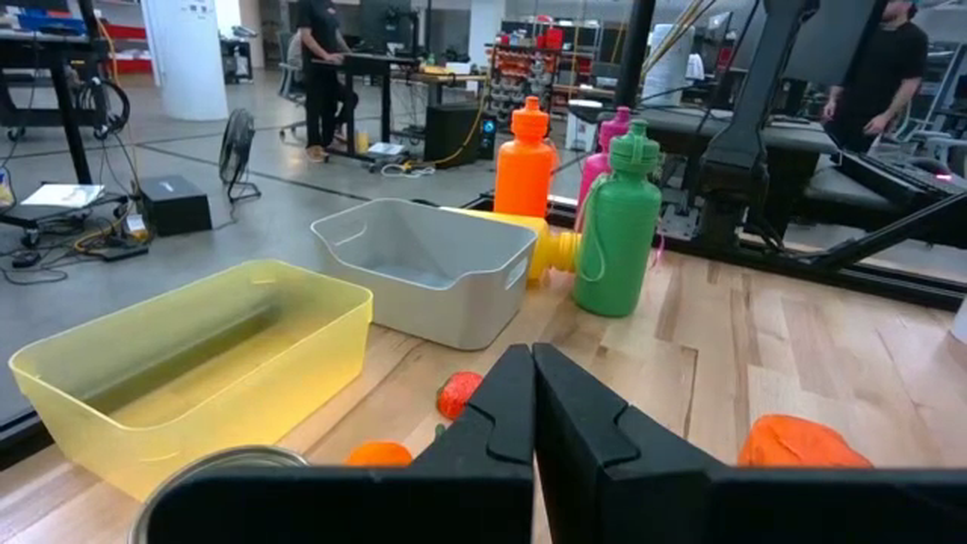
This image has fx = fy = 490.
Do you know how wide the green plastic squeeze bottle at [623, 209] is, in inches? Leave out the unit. 2.8
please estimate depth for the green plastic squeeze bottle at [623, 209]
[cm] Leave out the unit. 46.7
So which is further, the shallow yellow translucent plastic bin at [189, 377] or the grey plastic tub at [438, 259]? grey plastic tub
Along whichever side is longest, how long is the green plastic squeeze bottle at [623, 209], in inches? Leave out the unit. 7.7
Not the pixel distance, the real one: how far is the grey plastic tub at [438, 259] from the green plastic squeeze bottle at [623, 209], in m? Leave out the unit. 0.210
